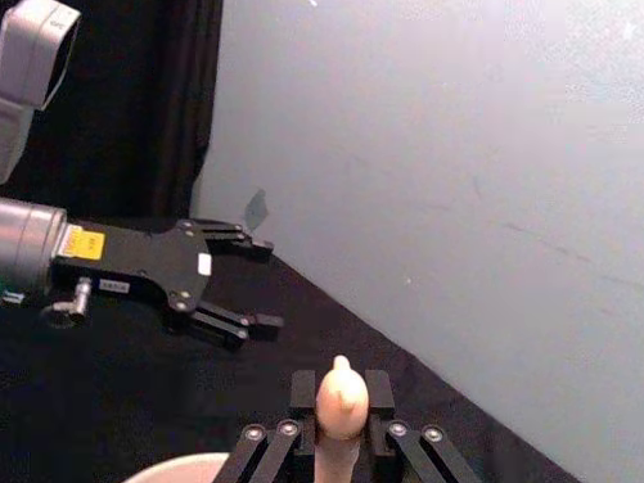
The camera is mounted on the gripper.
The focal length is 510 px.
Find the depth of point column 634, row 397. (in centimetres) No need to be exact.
About 40 cm.

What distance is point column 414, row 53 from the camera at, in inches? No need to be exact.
About 22 in.

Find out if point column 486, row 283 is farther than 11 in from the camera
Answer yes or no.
Yes.

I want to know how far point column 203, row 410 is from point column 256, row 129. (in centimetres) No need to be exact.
About 52 cm.

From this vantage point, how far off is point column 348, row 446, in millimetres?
About 150 mm.

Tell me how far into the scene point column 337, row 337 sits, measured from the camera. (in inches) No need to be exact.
About 23 in.

